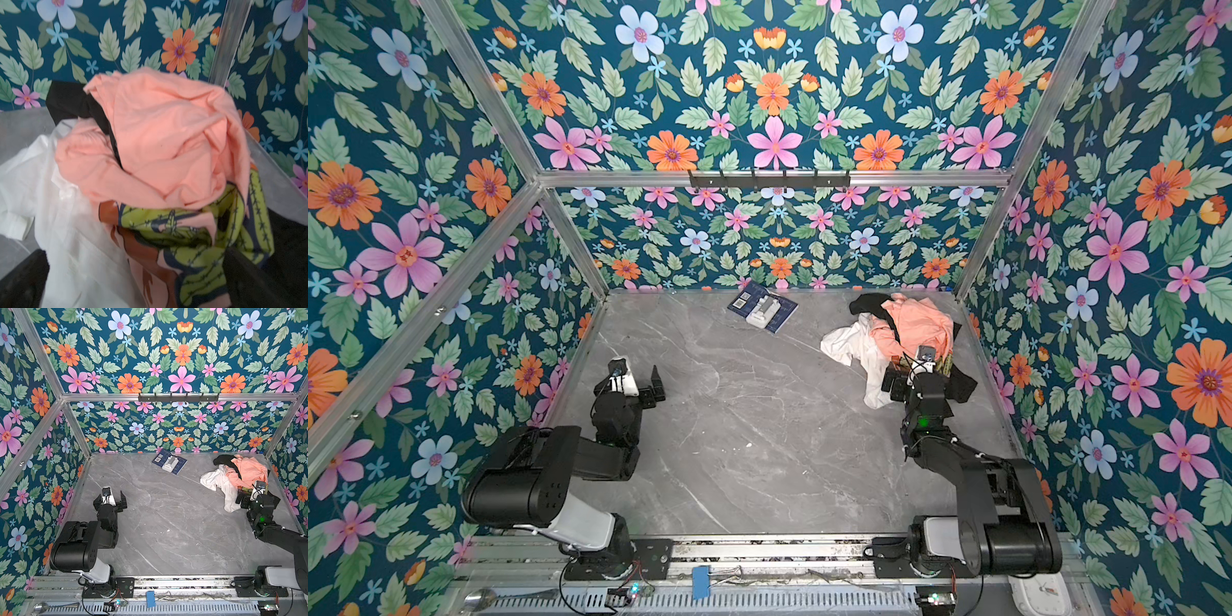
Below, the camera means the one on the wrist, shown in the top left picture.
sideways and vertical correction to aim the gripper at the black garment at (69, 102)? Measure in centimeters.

8.6 cm left and 3.8 cm up

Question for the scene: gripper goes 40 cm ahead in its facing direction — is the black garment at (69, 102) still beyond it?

no

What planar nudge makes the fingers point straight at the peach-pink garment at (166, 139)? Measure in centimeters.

3.4 cm right and 2.1 cm up

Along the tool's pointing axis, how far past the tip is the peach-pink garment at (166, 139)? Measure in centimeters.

around 10.3 cm

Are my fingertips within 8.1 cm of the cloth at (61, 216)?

no

